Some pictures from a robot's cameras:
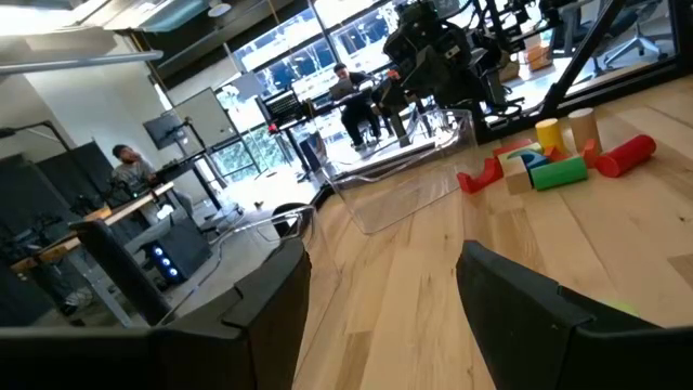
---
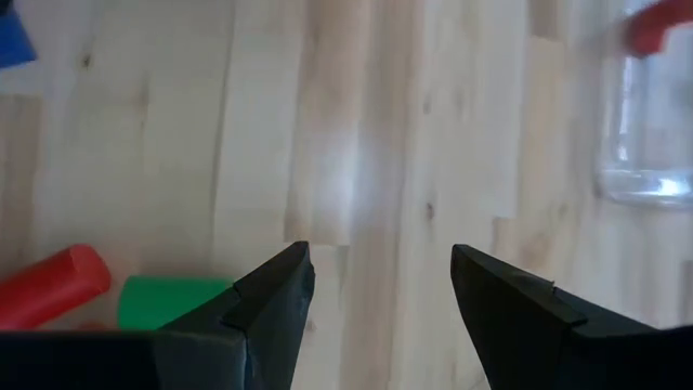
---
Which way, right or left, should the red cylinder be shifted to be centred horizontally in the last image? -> Right
